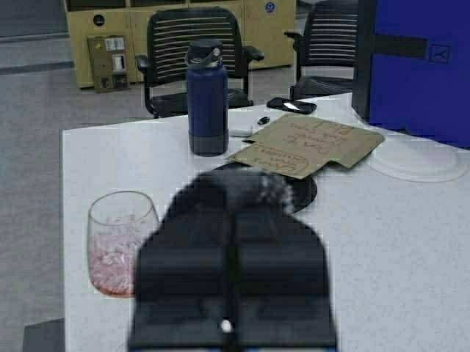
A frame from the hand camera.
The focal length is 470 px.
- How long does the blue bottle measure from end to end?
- roughly 24.0 cm
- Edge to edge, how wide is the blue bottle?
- roughly 8.1 cm
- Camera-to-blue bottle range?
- roughly 92.5 cm
